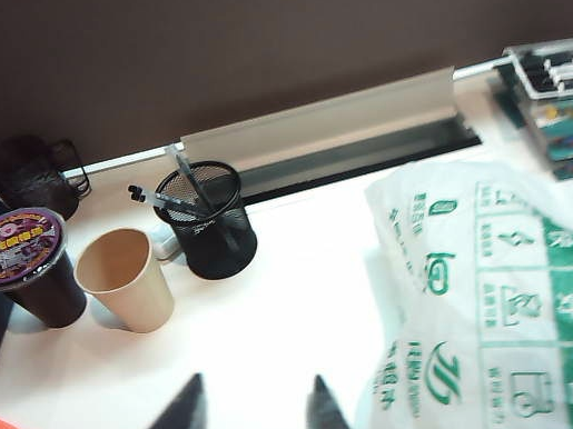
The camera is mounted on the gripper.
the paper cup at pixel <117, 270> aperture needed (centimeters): 6.2
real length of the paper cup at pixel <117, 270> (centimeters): 10.6
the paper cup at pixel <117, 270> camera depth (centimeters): 51.8
